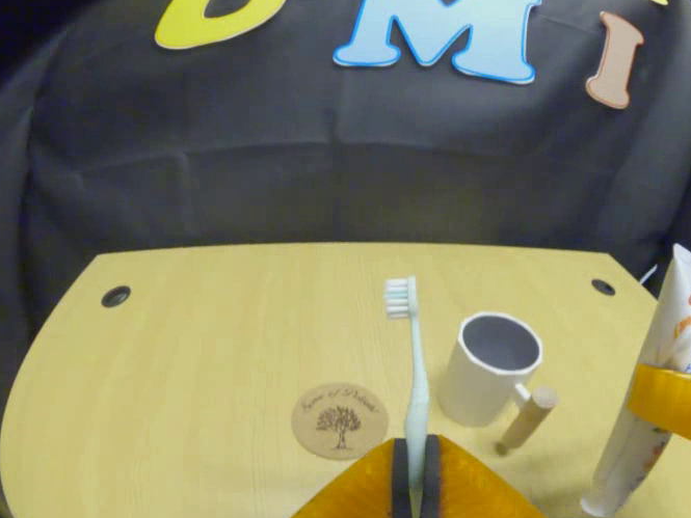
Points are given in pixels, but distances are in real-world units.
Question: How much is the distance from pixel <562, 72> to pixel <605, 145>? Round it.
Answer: 25 cm

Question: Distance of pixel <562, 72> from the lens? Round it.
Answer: 53 cm

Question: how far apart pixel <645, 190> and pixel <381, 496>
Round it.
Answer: 108 cm

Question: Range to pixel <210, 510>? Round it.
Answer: 21 cm

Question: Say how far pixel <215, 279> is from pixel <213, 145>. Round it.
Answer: 34 cm

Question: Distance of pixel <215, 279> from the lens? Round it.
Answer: 60 cm

